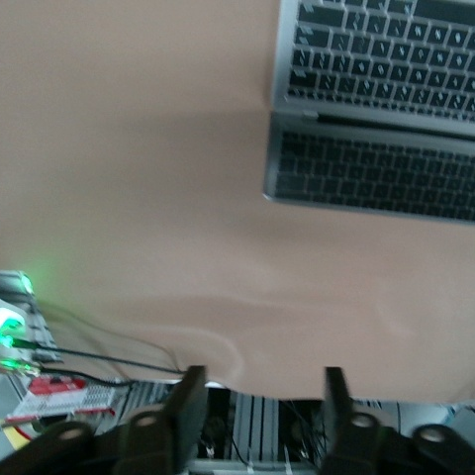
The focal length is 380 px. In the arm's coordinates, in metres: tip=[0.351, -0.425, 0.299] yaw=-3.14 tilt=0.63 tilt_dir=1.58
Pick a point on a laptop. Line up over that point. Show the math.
Laptop: pixel (415, 120)
Going straight down, the gripper lands at: (275, 112)
Offset right in the picture ≈ 0.143 m
Offset up in the picture ≈ -0.011 m
Picture right, in the arm's axes = (cos(yaw), sin(yaw)) = (cos(-3.14), sin(-3.14)) = (-1.000, -0.002)
Picture up, in the arm's axes = (-sin(yaw), cos(yaw)) = (0.002, -1.000)
Move = offset right × picture right + offset up × picture up = 0.143 × (-1.000, -0.002) + (-0.011) × (0.002, -1.000) = (-0.143, 0.011) m
Target = tip + move = (0.351, -0.425) + (-0.143, 0.011) = (0.208, -0.414) m
Length of the move = √((-0.143)² + 0.011²) = 0.143 m
Already lined up (within 0.02 m)? 0.143 ≥ 0.02, so no
